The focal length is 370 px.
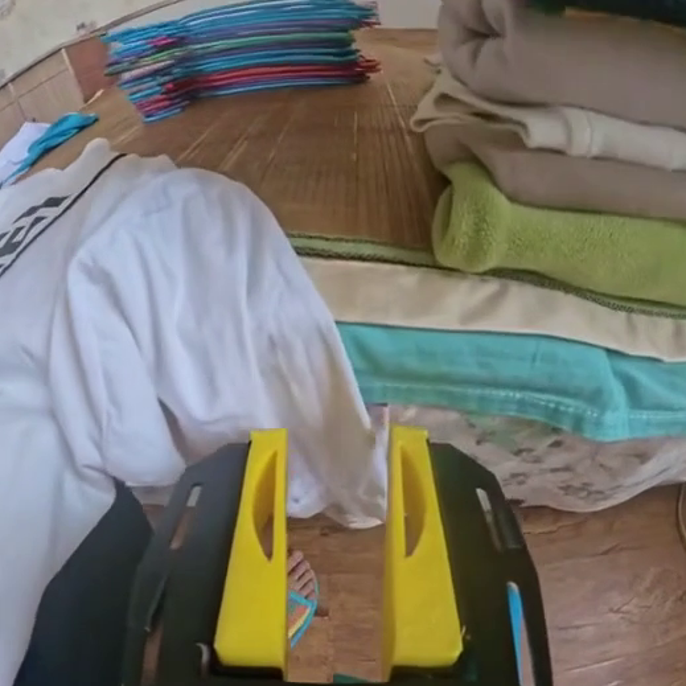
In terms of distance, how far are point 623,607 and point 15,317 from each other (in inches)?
37.07

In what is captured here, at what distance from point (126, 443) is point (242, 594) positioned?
0.165 meters

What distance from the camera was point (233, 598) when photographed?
0.187 ft

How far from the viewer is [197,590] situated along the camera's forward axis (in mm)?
58

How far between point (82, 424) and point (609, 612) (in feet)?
2.672

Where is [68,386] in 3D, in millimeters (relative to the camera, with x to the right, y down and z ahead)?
(-156, 16, 176)

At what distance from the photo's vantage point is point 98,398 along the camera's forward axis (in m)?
0.172

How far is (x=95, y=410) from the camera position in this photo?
0.175 meters

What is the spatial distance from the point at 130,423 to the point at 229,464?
0.127m

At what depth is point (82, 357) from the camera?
168mm

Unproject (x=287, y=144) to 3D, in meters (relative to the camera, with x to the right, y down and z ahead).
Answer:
(-0.060, -0.226, 0.397)

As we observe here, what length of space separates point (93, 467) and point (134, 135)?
1.994ft

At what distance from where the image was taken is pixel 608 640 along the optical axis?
0.409m

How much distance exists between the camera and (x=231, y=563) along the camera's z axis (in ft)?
0.211

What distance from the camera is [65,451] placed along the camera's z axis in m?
0.188

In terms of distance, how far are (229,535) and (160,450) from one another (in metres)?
0.149

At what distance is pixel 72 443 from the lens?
0.180m

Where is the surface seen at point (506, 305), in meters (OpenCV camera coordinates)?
(0.105, -0.027, 0.229)
